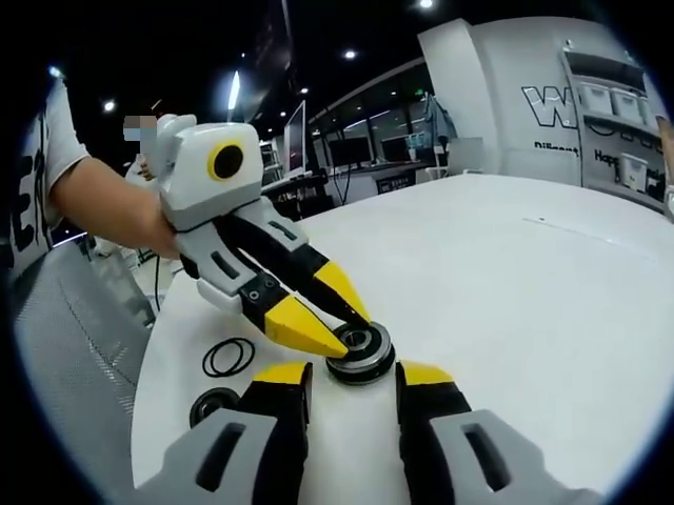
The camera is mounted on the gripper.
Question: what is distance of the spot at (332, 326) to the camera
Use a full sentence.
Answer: From the lens, the spot at (332, 326) is about 173 mm away.

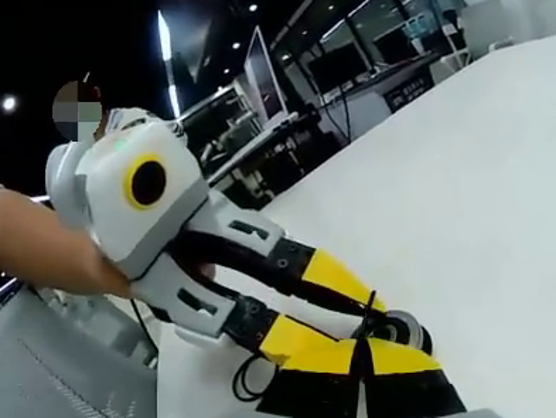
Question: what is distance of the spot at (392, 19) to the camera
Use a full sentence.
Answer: From the lens, the spot at (392, 19) is about 2967 mm away.

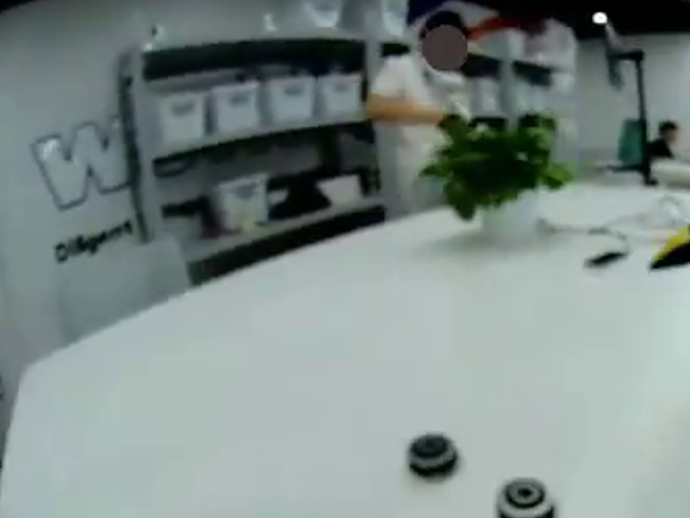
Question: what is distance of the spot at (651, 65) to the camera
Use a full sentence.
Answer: From the lens, the spot at (651, 65) is about 4064 mm away.

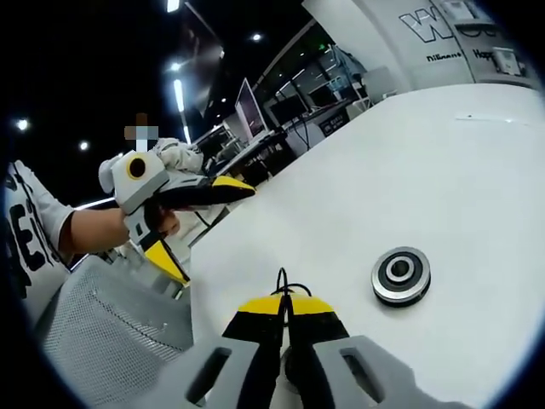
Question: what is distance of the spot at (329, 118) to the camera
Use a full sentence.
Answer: From the lens, the spot at (329, 118) is about 1868 mm away.

